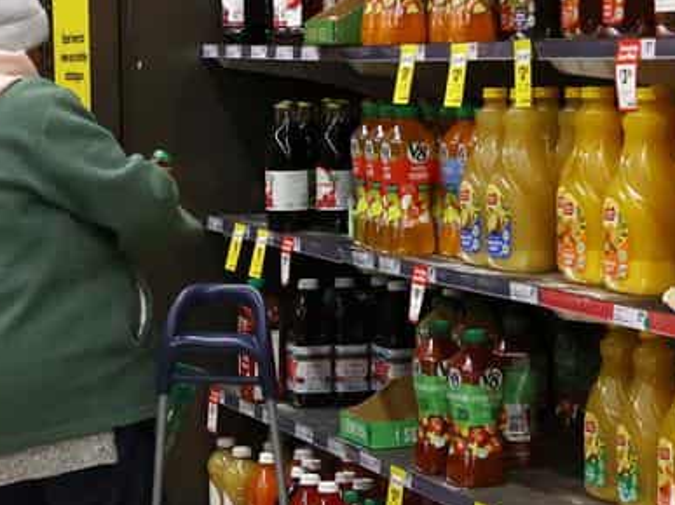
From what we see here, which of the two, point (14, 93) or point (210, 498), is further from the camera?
point (210, 498)

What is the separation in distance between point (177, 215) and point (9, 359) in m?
0.45

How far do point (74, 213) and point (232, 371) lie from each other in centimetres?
115

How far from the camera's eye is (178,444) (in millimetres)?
5580

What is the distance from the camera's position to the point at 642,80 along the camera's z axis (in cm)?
451

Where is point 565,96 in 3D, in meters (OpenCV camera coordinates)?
(0.44, -0.30, 4.35)

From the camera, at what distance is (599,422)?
13.9 ft

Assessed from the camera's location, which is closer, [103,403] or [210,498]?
[103,403]

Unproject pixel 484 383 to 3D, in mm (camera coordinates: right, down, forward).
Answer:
(293, 266, 4441)

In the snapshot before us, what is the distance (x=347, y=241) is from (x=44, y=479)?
36.2 inches

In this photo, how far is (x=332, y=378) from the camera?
525 cm

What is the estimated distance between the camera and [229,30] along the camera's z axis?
18.0 feet

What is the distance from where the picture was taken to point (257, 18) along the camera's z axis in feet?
17.9

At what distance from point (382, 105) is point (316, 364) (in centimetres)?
73

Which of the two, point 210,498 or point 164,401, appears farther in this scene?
point 210,498

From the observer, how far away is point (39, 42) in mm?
4632

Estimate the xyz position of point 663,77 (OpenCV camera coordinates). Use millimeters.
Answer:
(650, -350, 4497)

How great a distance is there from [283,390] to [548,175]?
4.21 feet

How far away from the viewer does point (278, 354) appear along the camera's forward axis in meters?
5.36

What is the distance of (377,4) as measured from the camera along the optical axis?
4.71 meters

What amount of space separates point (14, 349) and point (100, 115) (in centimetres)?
133
